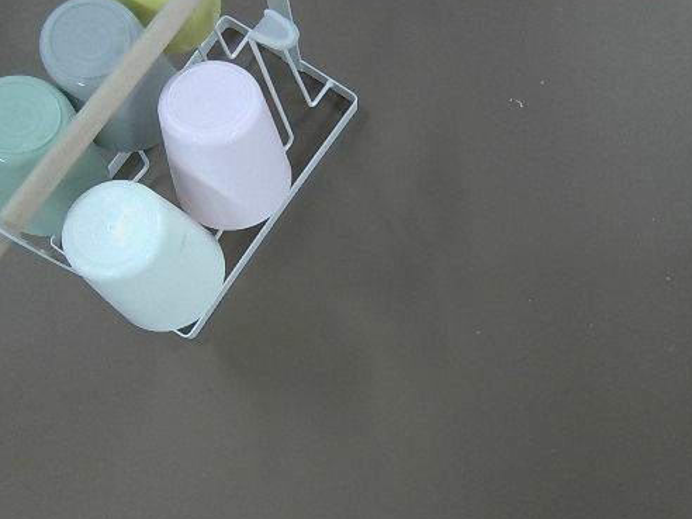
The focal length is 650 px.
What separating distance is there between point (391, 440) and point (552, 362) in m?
0.13

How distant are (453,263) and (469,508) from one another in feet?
0.58

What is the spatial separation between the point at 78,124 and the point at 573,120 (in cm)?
36.4

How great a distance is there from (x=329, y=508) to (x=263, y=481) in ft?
0.17

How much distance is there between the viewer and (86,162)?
0.41m

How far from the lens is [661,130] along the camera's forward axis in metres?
0.51

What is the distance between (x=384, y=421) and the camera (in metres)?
0.47

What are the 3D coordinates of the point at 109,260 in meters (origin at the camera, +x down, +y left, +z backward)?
(0.001, 0.123, -0.342)

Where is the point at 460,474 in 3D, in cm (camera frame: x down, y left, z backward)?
(15.3, -8.2, -46.0)

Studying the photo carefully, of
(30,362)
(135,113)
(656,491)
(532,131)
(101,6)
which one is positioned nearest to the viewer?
(101,6)

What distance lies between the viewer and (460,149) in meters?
0.51

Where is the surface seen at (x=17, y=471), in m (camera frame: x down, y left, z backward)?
(0.153, 0.237, -0.467)

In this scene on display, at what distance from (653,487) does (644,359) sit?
0.09m

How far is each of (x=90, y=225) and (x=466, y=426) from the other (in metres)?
0.29

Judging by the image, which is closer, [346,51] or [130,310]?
[130,310]

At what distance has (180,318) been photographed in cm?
40.1

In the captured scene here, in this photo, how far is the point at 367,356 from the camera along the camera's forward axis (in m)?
0.48

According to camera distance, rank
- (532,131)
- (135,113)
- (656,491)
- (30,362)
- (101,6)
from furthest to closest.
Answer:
(532,131) → (30,362) → (656,491) → (135,113) → (101,6)

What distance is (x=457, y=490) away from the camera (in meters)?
0.46

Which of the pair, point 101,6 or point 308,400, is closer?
point 101,6

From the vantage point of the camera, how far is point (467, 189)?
1.662 feet

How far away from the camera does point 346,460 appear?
1.522 feet

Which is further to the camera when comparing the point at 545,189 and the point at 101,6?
the point at 545,189
